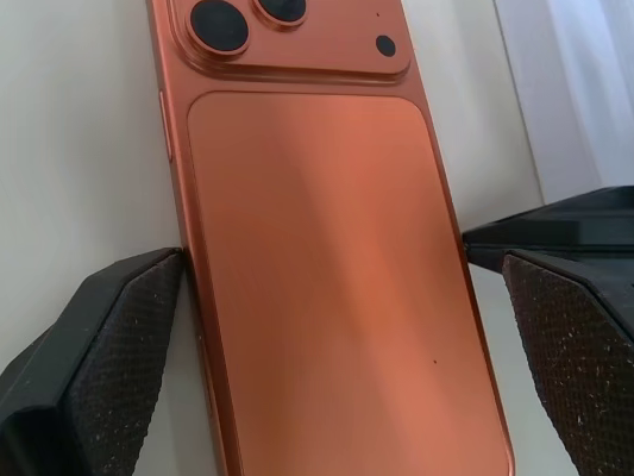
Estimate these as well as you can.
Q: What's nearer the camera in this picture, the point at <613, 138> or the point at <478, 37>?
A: the point at <478, 37>
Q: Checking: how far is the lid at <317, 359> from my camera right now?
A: I don't see the lid anywhere in the frame.
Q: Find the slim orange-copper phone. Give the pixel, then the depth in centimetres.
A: <312, 233>, 10.0 cm
